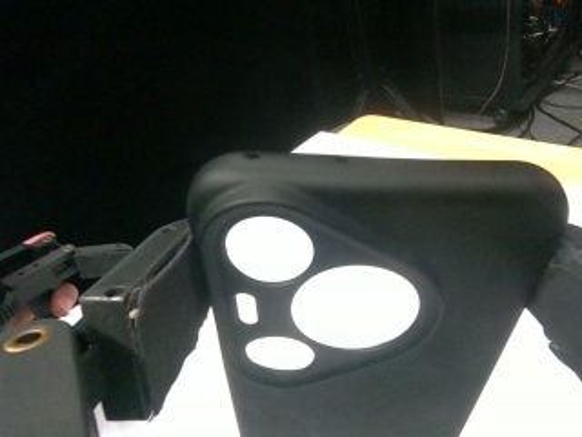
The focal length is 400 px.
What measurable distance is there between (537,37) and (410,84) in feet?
1.693

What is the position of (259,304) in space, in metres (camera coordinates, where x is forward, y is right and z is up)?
(0.088, -0.007, -0.019)

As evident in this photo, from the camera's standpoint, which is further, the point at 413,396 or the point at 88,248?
the point at 88,248

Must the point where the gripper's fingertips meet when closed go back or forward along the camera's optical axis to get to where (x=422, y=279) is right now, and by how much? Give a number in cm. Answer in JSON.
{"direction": "back", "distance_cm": 3.0}

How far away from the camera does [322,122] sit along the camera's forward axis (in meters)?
1.532

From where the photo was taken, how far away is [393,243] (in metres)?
0.078

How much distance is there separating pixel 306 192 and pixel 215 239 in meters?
0.021

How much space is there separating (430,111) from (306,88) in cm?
51.2

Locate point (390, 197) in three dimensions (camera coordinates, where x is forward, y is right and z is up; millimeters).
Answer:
(74, 19, 4)

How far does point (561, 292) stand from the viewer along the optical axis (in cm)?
7.6

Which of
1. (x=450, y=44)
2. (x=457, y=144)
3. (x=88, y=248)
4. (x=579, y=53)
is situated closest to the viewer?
(x=88, y=248)

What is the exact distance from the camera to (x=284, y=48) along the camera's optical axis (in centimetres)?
129.3

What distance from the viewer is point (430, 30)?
4.398ft

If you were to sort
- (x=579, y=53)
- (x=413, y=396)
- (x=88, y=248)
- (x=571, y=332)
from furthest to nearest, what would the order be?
(x=579, y=53)
(x=88, y=248)
(x=413, y=396)
(x=571, y=332)

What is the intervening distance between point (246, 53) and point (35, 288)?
1.039 meters

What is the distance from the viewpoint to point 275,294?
0.282 feet

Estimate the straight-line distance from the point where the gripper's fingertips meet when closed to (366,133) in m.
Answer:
0.511

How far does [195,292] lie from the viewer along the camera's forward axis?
0.089 m

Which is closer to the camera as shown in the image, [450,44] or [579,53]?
[450,44]

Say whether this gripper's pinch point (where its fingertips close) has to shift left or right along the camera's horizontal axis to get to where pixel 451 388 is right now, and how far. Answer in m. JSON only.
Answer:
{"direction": "right", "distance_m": 0.022}

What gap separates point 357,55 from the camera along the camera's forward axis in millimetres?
1450

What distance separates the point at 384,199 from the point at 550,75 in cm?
194.6

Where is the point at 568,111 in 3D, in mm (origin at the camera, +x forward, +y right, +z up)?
(1485, 1115, 429)

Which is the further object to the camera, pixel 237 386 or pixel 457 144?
pixel 457 144

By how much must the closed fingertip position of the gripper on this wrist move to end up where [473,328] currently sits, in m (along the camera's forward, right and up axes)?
(-0.024, 0.023, -0.019)

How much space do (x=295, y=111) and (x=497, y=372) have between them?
4.112ft

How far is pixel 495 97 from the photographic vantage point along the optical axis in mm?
1436
